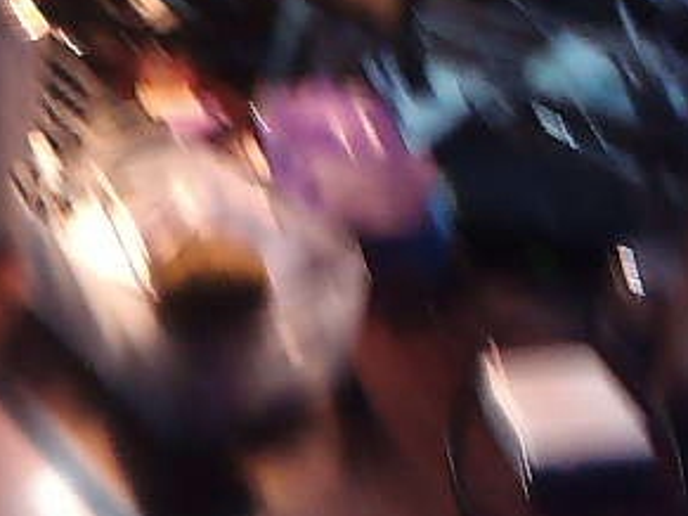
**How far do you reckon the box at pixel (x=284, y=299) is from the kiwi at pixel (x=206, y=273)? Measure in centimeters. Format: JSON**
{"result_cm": 6.5}

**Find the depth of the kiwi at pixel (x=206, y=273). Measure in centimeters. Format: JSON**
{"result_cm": 60.5}

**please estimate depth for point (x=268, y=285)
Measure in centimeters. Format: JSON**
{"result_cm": 63.5}

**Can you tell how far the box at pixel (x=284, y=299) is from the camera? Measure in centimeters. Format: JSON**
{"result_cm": 65.2}

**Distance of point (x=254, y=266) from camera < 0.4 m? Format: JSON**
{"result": false}

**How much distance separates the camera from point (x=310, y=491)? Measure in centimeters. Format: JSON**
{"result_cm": 62.7}

